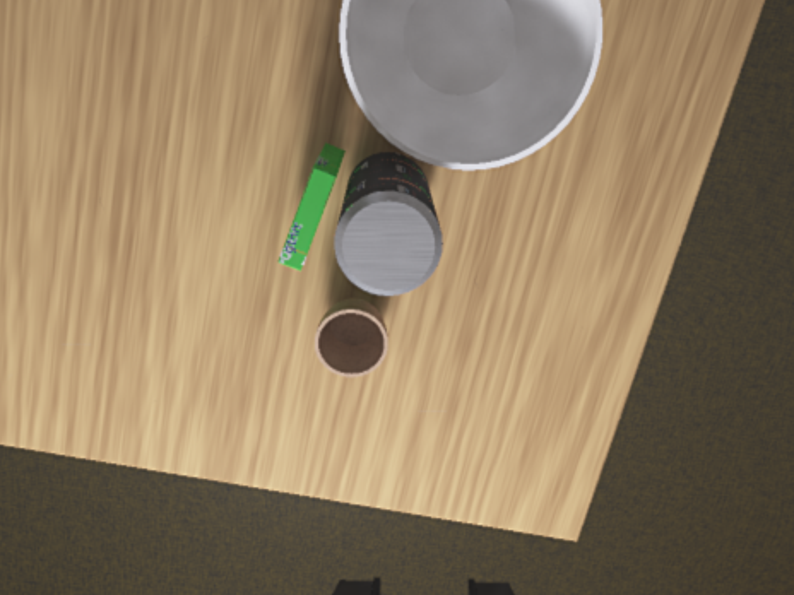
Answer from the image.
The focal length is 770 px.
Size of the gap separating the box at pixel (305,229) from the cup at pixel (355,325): 45 millimeters
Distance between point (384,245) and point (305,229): 61 millimeters
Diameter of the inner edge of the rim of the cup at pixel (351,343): 42 millimeters
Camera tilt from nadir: 19°
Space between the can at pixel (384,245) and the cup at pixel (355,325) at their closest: 43 millimeters
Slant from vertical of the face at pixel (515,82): 45°
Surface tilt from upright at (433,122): 35°
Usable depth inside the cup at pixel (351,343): 36 millimeters
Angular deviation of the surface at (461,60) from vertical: 90°
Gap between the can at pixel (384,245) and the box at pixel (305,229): 8 millimeters
